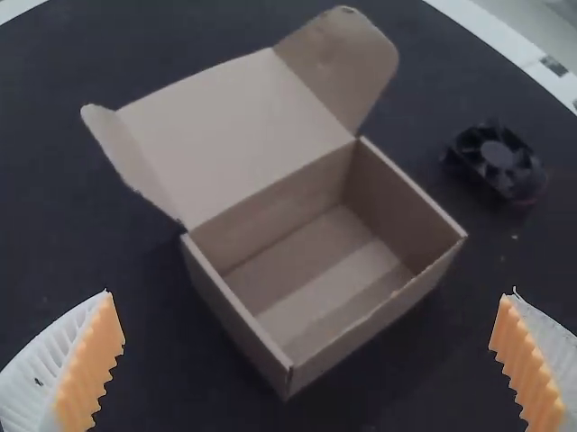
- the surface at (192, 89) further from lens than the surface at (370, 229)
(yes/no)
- no
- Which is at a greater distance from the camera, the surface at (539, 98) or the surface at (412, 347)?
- The surface at (539, 98) is deeper.
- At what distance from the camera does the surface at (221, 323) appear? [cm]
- Maybe 40.3 centimeters.
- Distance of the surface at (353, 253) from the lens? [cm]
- Its depth is about 45.6 centimeters.
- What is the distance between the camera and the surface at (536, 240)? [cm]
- Somewhere near 48.4 centimeters.
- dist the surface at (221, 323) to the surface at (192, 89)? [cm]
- Around 20.1 centimeters, point to point.
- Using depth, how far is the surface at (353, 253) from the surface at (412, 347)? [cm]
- approx 10.4 centimeters
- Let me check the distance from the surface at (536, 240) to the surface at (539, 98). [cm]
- Around 26.9 centimeters.
